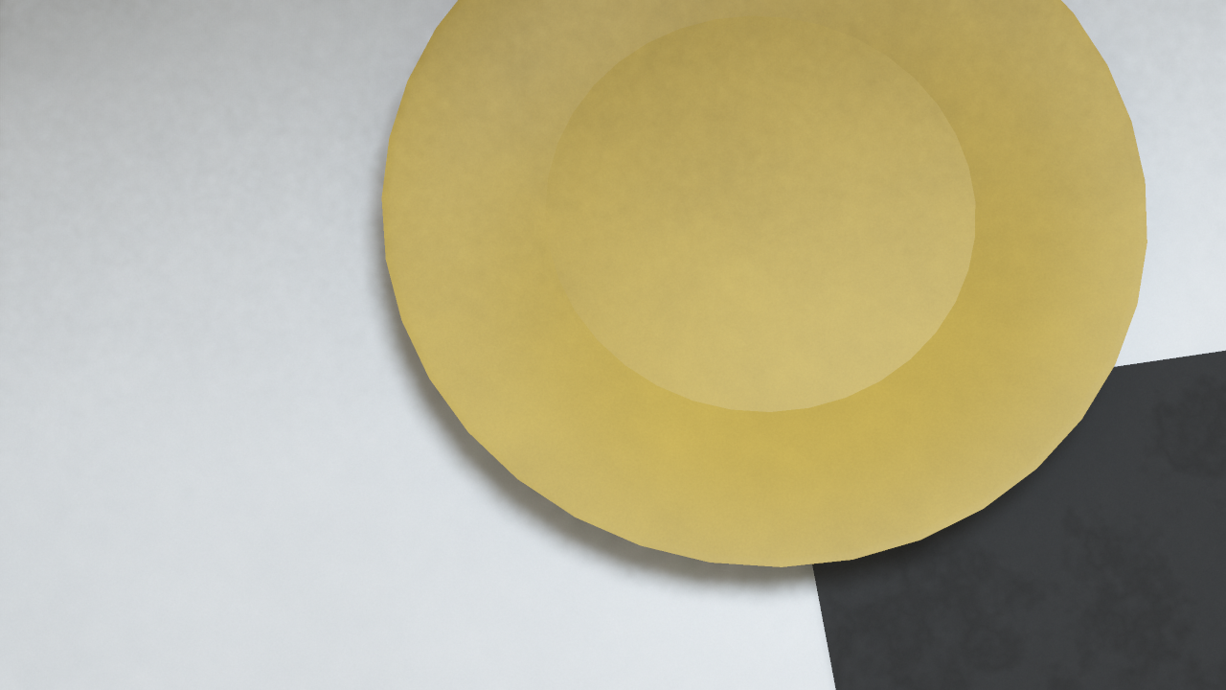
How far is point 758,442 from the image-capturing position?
53.7 cm

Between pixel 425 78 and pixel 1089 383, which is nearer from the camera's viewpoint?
pixel 1089 383

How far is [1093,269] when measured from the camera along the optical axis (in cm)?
54.7

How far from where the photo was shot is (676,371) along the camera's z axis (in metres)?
0.549

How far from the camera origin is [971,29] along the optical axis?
579mm

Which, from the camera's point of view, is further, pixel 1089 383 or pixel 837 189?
pixel 837 189

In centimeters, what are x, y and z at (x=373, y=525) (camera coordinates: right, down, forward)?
(-7.7, 5.8, 53.9)

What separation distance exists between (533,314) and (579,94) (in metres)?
0.083

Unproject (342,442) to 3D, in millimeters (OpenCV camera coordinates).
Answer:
(-88, 32, 548)

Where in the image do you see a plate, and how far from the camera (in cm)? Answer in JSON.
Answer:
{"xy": [765, 257], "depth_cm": 56.1}

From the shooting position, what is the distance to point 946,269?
1.834ft

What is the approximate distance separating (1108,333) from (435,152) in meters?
0.227

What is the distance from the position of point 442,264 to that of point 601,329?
56 mm

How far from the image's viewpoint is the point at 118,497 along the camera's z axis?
543 millimetres

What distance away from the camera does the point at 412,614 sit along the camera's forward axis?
0.530m

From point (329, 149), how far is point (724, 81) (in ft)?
0.454

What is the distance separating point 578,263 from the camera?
562 mm
